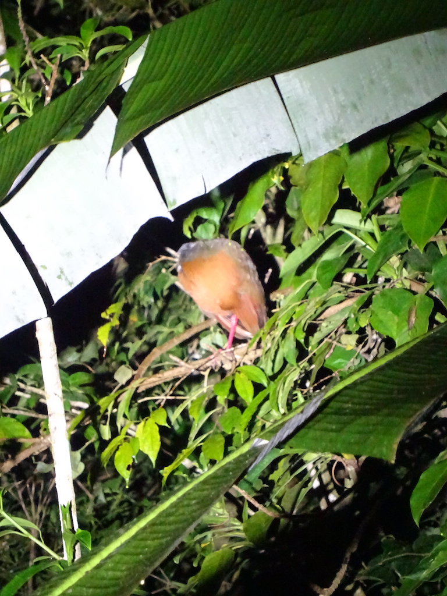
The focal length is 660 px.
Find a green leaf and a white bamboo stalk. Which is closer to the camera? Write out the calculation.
Green leaf: pixel (322, 189), depth ≈ 94.7 cm
White bamboo stalk: pixel (57, 421), depth ≈ 104.2 cm
Depths: 94.7 < 104.2
Closer: green leaf
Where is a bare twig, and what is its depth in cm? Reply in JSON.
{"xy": [202, 365], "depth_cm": 132.6}
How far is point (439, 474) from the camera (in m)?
0.769
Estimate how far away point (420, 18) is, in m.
0.653
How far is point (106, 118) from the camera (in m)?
0.774
